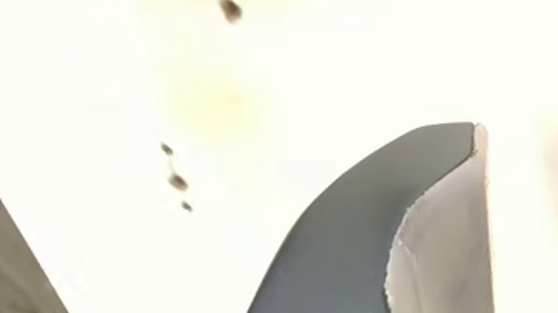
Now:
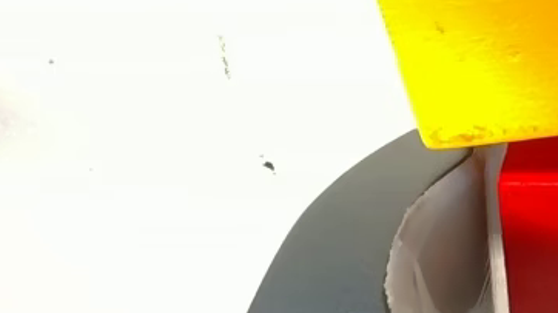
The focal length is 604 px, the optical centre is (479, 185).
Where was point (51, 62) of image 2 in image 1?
out of view
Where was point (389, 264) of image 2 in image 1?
moved
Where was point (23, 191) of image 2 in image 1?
out of view
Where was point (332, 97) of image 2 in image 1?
out of view
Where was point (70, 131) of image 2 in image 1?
out of view
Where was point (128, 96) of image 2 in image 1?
out of view
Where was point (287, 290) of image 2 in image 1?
on the gripper
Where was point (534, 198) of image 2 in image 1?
out of view
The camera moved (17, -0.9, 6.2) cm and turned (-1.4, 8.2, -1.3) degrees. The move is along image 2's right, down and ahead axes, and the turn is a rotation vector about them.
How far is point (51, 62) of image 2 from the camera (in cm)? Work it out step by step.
In image 1: out of view, so can't triangulate
Depth by eye ≈ 15.8 cm
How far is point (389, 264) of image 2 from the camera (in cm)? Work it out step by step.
In image 1: it moved, so can't triangulate
Depth by eye ≈ 8.3 cm
